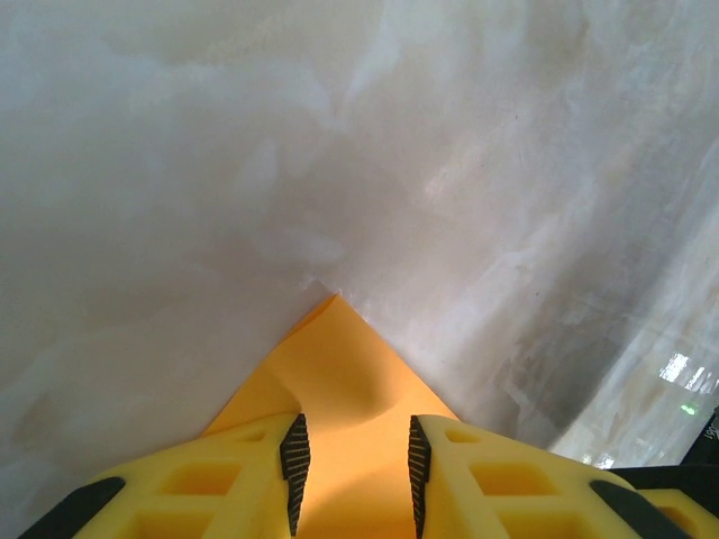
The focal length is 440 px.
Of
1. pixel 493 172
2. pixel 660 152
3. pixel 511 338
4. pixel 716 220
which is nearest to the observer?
pixel 493 172

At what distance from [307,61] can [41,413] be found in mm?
66

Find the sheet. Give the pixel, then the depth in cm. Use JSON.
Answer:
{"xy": [337, 359], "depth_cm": 9.1}

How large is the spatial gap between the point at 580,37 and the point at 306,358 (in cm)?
10.1

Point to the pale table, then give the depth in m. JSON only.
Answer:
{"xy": [225, 168], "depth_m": 0.067}

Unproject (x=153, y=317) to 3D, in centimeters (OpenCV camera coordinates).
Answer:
(-3.1, 0.7, 6.8)

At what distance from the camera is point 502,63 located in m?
0.095

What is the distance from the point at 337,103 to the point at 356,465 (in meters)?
0.080

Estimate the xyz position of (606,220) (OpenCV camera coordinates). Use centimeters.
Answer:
(8.4, -1.7, 14.5)

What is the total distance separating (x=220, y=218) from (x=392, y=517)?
0.310 feet

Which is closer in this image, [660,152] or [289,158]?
[289,158]

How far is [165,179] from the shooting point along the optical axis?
62 millimetres

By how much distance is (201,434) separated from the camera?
7.9cm

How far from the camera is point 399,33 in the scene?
77mm

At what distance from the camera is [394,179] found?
0.087m

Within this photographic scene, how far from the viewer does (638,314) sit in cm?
18.9

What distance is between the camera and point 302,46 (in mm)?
68

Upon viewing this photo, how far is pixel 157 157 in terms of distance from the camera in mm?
61

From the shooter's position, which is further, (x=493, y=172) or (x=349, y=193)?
(x=493, y=172)
